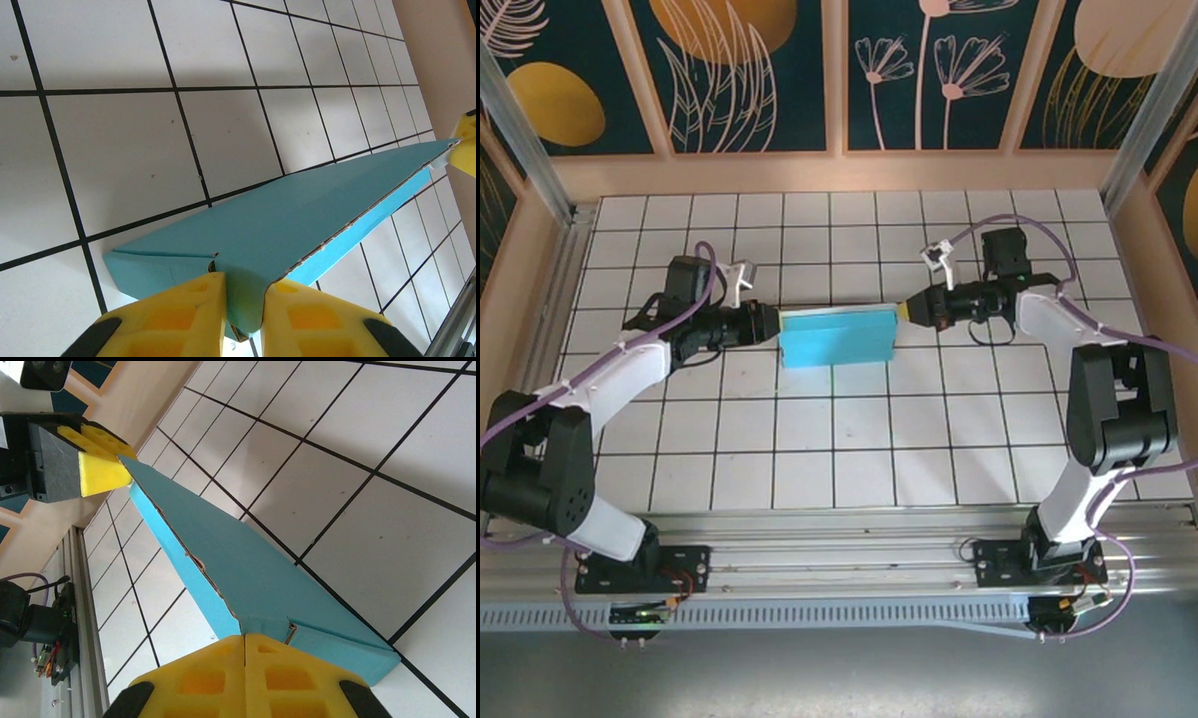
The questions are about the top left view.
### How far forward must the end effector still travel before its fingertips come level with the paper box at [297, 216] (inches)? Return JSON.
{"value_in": 1.8}

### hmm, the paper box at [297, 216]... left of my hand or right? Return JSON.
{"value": "right"}

